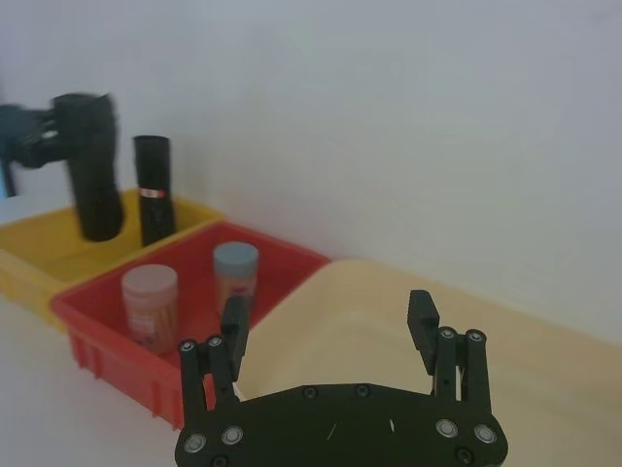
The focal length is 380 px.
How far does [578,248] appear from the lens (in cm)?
35.0

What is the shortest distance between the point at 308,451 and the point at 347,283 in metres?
0.355

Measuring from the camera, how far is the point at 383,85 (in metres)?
0.388

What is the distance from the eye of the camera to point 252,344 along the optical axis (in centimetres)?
31.9

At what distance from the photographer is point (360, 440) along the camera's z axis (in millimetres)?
102

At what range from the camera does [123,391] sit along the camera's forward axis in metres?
0.335

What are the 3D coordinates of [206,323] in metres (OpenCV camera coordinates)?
(-0.120, 0.102, 0.431)

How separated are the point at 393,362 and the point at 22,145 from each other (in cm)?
40.4

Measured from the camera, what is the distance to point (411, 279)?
430mm

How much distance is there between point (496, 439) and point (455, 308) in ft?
1.093

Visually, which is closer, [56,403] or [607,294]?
[56,403]

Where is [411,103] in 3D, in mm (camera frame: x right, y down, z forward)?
(99, -129, 380)

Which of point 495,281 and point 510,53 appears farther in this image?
point 495,281

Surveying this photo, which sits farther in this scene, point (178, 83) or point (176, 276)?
point (178, 83)

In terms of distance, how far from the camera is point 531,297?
38.4 cm

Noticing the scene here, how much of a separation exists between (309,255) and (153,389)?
0.228 m

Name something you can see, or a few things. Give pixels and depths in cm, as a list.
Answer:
- garbage bag (154, 190): 50.5 cm
- wider black roll (90, 165): 37.2 cm

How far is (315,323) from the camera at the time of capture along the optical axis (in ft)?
1.410
